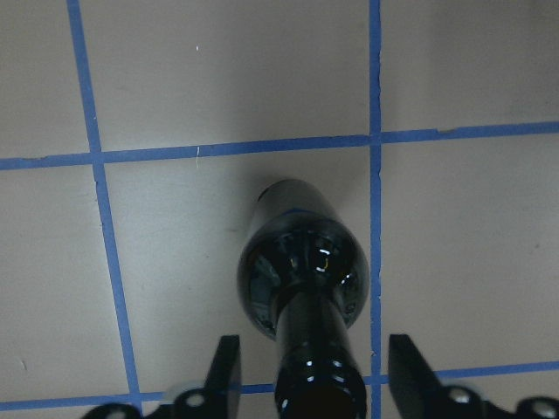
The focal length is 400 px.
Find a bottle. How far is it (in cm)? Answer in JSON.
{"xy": [303, 272], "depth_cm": 19.3}
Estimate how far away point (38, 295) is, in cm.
37.6
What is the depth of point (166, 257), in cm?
37.1
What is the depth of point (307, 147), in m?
0.352
